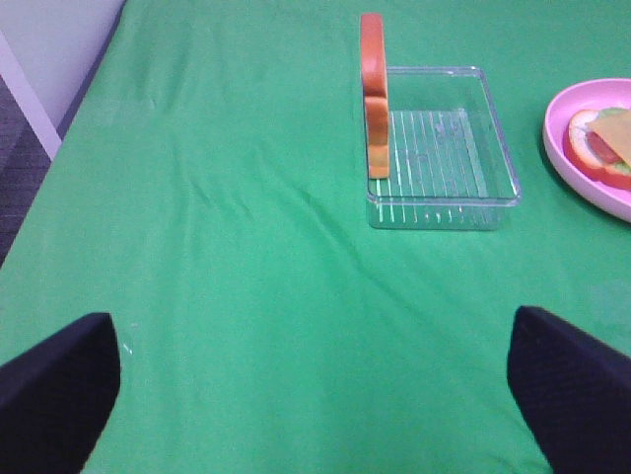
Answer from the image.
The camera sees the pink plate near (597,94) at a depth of 555 millimeters.
